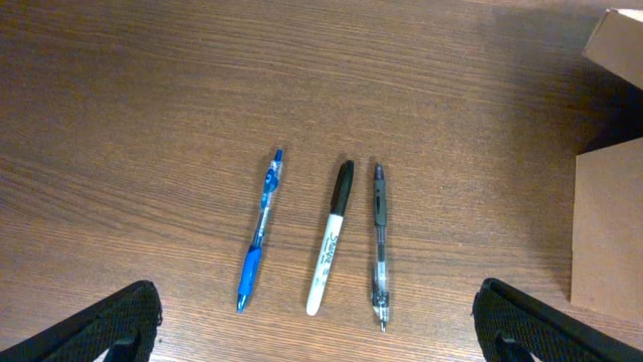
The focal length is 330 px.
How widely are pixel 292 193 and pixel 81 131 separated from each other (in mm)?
208

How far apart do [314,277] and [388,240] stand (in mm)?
72

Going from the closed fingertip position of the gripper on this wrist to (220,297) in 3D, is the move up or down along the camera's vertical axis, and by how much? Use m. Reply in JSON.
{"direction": "down", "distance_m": 0.066}

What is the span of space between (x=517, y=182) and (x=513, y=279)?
86mm

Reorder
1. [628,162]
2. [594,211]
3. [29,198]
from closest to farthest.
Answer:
[628,162], [594,211], [29,198]

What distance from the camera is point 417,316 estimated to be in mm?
280

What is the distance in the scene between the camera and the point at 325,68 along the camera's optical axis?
31.4 cm

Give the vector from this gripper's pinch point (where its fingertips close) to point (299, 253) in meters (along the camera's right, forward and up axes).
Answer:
(-0.019, 0.192, -0.030)

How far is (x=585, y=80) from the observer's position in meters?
0.31

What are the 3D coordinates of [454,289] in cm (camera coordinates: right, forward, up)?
(11.5, 28.3, -9.4)

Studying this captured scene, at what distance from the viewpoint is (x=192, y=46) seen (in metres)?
0.32

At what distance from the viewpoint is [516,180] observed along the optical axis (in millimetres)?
298

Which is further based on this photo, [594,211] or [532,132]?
[532,132]

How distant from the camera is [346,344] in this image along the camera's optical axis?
276 millimetres

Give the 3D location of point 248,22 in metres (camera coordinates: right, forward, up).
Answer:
(-0.073, 0.322, 0.158)

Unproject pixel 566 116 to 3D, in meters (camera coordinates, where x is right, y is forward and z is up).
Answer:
(0.232, 0.307, 0.062)

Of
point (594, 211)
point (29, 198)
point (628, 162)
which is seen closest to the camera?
point (628, 162)

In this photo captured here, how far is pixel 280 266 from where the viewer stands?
0.29m

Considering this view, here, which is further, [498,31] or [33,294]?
[498,31]

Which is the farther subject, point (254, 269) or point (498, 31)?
point (498, 31)

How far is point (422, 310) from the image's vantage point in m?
0.28

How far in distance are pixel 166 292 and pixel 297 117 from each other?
0.20 metres

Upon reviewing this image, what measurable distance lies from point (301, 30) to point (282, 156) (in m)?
0.13

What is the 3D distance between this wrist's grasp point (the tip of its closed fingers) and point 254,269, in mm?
195

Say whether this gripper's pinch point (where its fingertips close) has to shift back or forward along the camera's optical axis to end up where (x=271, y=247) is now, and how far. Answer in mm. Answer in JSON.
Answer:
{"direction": "forward", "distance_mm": 193}

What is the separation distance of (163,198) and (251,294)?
117 mm

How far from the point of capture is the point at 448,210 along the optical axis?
29.4cm
